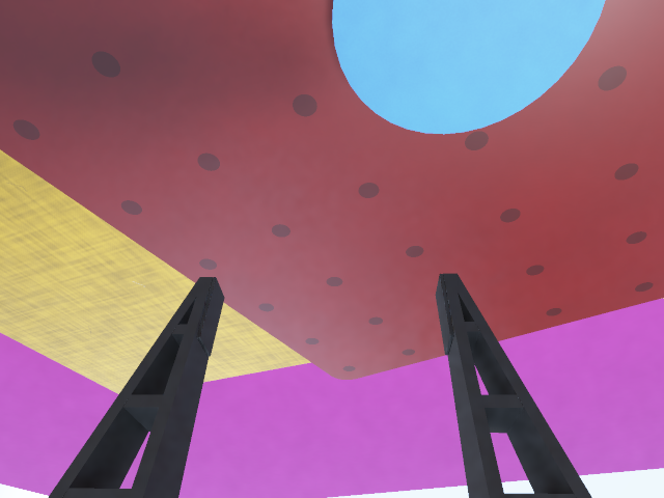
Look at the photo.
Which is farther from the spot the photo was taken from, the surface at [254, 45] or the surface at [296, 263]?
surface at [296, 263]
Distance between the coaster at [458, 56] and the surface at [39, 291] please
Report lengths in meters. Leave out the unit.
0.308
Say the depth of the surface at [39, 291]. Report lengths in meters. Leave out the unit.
0.306
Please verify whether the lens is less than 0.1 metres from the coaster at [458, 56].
no
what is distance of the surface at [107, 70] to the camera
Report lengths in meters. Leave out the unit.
0.183
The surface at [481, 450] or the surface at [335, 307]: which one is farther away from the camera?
surface at [335, 307]
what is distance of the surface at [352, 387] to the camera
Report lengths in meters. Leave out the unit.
2.343
